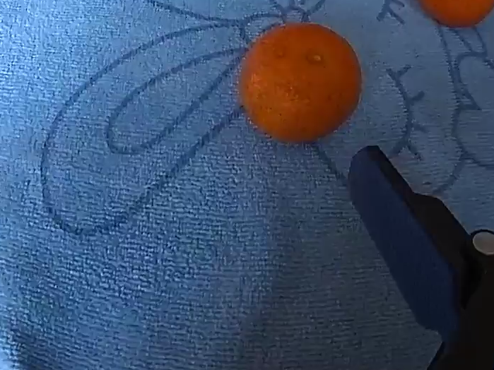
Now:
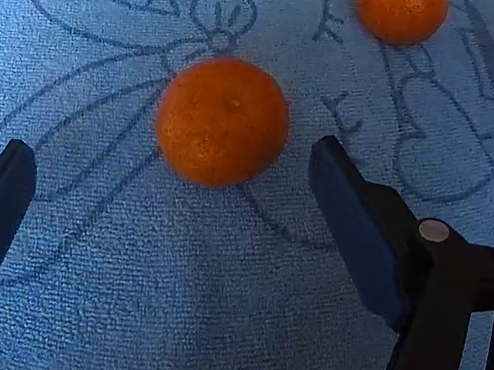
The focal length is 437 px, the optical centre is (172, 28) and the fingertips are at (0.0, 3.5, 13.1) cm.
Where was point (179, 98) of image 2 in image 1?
[264, 54]
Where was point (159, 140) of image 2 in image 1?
[242, 98]
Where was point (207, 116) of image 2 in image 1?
[292, 68]
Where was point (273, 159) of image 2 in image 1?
[347, 118]
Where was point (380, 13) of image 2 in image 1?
out of view
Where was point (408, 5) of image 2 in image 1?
out of view
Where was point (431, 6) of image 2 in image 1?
out of view
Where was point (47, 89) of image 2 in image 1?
[132, 53]
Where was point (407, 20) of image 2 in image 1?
[463, 0]
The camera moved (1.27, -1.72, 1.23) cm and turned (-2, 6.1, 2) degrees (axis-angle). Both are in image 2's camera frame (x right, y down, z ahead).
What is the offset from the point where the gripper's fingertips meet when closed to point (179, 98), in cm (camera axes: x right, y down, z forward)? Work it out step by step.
Same point in image 1: (264, 54)
Lens distortion: small
Corrected for the turn = (264, 54) rotated by (2, -6.1, -2) degrees = (217, 36)
Shift in y = 36 - 98 = -62 px
Pixels from centre = 36 - 28 = 8 px
Depth = (focal length · move down - pixels from centre · move ahead) / shift = (437 · (-1.72) - 8 · 1.23) / (-62) = (-751.64 - 9.84) / (-62) = -761.48 / (-62) = 12.3 cm
Right of the camera = (x - centre x) · depth / focal length = (179 - 172) · 12.3 / 437 = 0.2 cm
Down from the camera = (y - centre y) · depth / focal length = (98 - 28) · 12.3 / 437 = 2.0 cm
From the fingertips = (right, down, depth) - fingertips = (0.2, 2.0, 12.3) - (0.0, 3.5, 13.1) = (0.2, -1.5, -0.8) cm
Would the fingertips close on that exact spot? maybe
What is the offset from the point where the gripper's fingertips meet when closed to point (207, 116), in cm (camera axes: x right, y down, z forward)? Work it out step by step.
Same point in image 1: (292, 68)
Lens distortion: small
Corrected for the turn = (292, 68) rotated by (2, -6.1, -2) degrees = (244, 49)
Shift in y = 49 - 116 = -67 px
Pixels from centre = 49 - 28 = 21 px
Depth = (focal length · move down - pixels from centre · move ahead) / shift = (437 · (-1.72) - 21 · 1.23) / (-67) = (-751.64 - 25.83) / (-67) = -777.47 / (-67) = 11.6 cm
Right of the camera = (x - centre x) · depth / focal length = (207 - 172) · 11.6 / 437 = 0.9 cm
Down from the camera = (y - centre y) · depth / focal length = (116 - 28) · 11.6 / 437 = 2.3 cm
From the fingertips = (right, down, depth) - fingertips = (0.9, 2.3, 11.6) - (0.0, 3.5, 13.1) = (0.9, -1.2, -1.5) cm
Would the fingertips close on that exact spot? maybe
